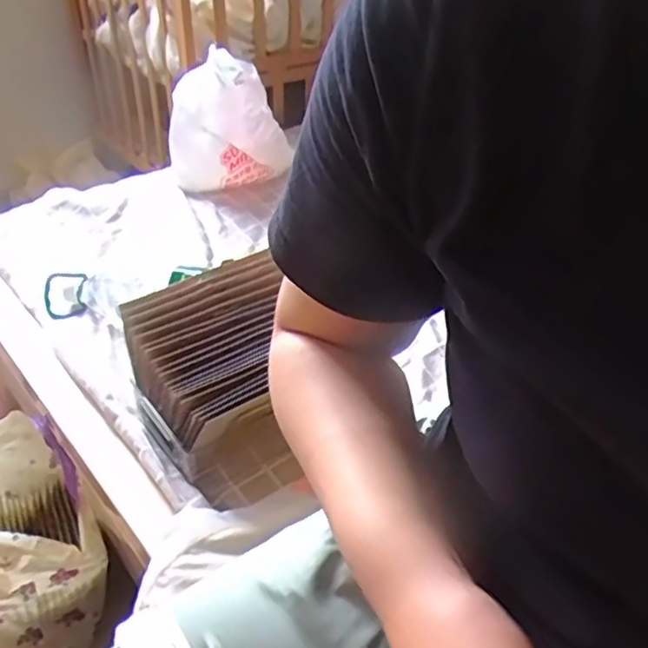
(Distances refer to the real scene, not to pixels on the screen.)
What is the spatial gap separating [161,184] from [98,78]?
1.974 feet

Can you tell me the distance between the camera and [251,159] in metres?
1.14

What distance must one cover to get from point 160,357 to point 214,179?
0.60 meters

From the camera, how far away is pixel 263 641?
1.267 feet

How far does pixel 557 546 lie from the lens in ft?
0.97

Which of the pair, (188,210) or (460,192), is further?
(188,210)

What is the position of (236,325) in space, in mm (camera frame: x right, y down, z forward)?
(-87, 1, 643)

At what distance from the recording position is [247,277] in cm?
68.0

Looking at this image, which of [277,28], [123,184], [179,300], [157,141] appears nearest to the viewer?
[179,300]

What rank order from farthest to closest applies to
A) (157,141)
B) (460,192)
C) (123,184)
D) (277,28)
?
(157,141) → (277,28) → (123,184) → (460,192)

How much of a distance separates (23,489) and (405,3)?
995mm

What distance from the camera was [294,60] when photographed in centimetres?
142.2

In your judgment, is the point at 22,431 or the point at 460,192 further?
the point at 22,431

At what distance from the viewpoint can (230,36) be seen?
124.9 cm

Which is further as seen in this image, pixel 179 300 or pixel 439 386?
pixel 439 386

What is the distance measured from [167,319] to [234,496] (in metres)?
0.19

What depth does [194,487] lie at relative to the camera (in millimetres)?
646

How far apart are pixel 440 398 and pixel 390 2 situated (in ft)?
1.91

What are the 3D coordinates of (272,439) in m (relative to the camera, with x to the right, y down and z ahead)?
(-0.056, 0.125, 0.698)

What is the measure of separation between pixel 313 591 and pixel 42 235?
0.82 metres

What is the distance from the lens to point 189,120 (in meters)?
1.00

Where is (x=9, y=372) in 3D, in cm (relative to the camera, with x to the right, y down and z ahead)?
(-57.9, 8.9, 119.1)

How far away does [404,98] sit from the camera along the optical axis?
10.04 inches
